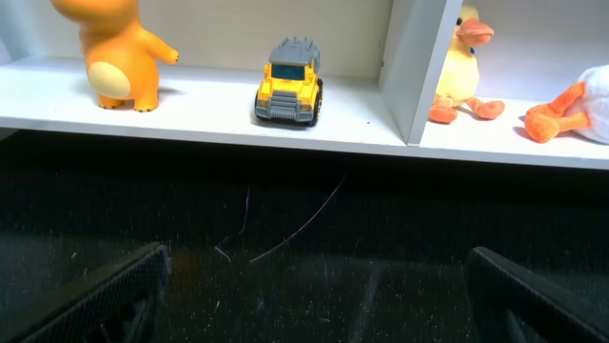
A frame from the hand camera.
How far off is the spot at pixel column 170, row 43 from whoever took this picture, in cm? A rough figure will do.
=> ~44 centimeters
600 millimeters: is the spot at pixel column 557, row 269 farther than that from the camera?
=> no
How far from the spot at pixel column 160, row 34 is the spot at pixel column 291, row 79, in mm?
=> ~261 millimeters
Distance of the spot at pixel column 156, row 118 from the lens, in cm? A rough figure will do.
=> ~31 centimeters
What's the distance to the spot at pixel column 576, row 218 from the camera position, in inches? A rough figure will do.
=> ~14 inches
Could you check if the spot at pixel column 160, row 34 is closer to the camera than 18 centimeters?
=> no
